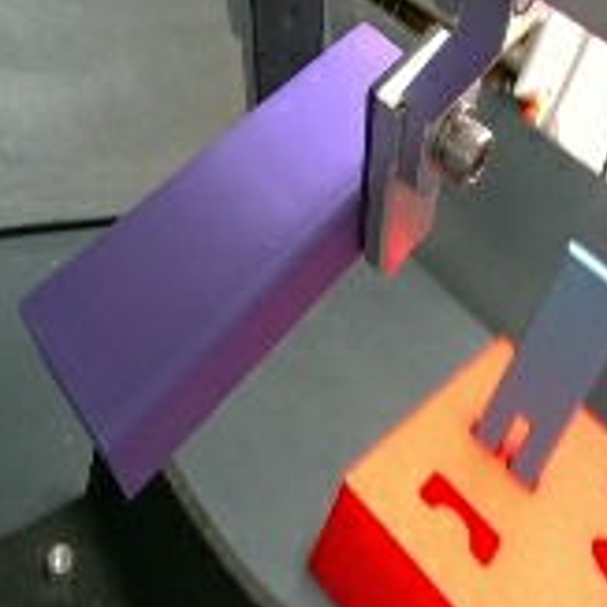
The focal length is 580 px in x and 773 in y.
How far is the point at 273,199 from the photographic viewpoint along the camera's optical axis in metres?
0.125

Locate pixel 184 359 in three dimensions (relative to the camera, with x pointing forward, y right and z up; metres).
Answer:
(0.109, -0.022, -0.008)

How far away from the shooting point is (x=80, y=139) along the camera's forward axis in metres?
0.416

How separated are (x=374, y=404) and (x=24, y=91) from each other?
290mm

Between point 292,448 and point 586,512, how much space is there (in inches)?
6.95

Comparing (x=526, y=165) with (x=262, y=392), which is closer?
(x=262, y=392)

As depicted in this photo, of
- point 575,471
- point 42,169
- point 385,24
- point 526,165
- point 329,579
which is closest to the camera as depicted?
point 329,579

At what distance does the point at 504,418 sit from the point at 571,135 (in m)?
0.375

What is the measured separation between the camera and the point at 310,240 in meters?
0.122

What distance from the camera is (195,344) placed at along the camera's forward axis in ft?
0.360

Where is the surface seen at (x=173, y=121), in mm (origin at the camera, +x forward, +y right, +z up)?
(481, -108, 114)

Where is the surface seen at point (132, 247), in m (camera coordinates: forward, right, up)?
(0.118, -0.035, 0.009)

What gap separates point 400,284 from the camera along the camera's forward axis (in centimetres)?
56.9

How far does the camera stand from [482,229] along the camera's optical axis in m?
0.583

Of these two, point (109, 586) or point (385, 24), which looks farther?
point (385, 24)

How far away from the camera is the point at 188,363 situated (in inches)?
4.29

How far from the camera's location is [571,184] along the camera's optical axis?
53.9cm

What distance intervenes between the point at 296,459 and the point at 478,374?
0.451ft

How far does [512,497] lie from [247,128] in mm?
252

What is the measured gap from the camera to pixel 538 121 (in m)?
0.594

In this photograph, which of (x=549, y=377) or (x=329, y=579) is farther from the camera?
(x=549, y=377)

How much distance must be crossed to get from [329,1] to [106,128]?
1.123 ft

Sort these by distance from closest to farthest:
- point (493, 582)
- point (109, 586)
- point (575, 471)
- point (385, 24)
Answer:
point (109, 586), point (493, 582), point (575, 471), point (385, 24)
